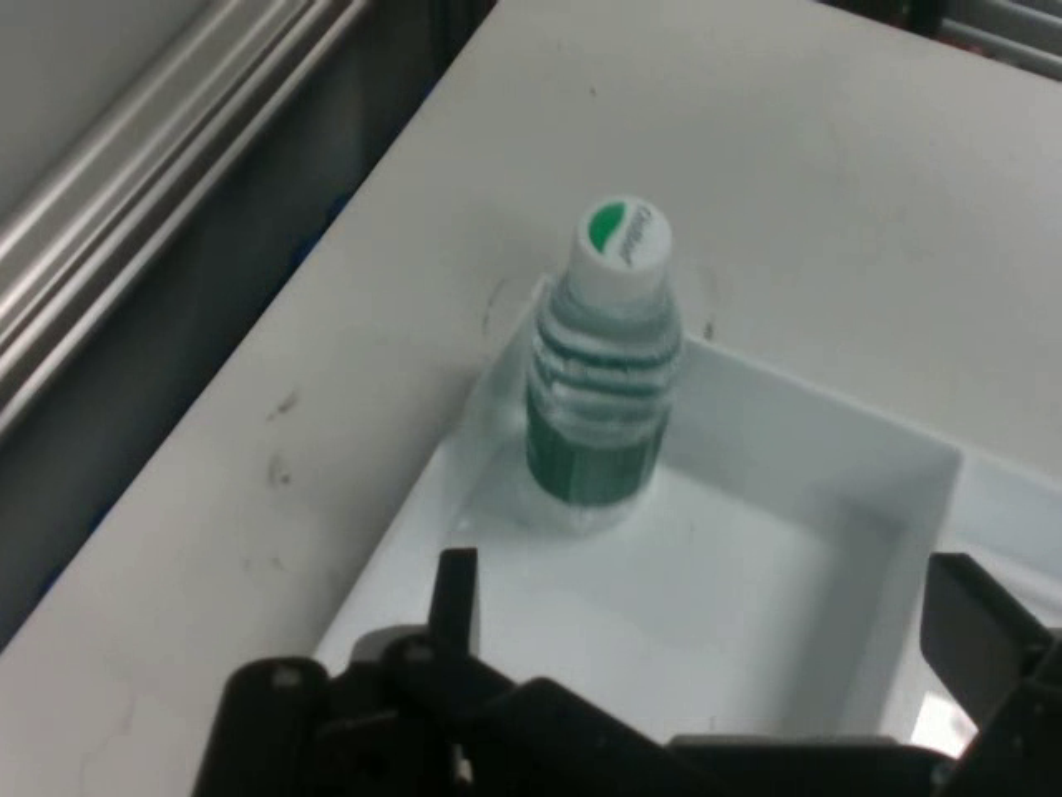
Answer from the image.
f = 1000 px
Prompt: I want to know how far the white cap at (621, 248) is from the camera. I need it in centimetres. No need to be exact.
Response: Close to 34 cm.

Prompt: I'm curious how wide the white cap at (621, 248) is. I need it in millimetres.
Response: Just about 33 mm.

